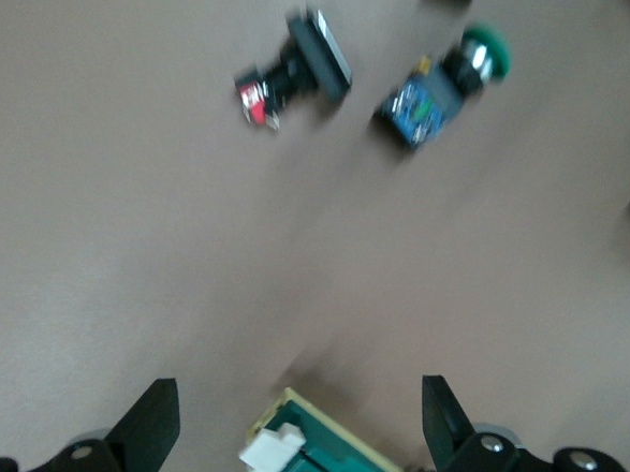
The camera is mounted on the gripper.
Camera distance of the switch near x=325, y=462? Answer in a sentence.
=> Along the camera's viewing axis, the switch near x=325, y=462 is 25.4cm out.
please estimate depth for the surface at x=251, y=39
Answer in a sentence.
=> The picture puts the surface at x=251, y=39 at a depth of 24.7cm.
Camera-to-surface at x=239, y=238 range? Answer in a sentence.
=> Looking through the camera, the surface at x=239, y=238 is about 26.7cm away.
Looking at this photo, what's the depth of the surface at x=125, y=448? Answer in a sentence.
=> The range from the camera to the surface at x=125, y=448 is 11.5cm.
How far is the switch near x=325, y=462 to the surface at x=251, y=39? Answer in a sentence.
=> The straight-line distance between the switch near x=325, y=462 and the surface at x=251, y=39 is 26.1cm.
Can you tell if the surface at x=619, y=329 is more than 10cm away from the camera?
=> Yes.
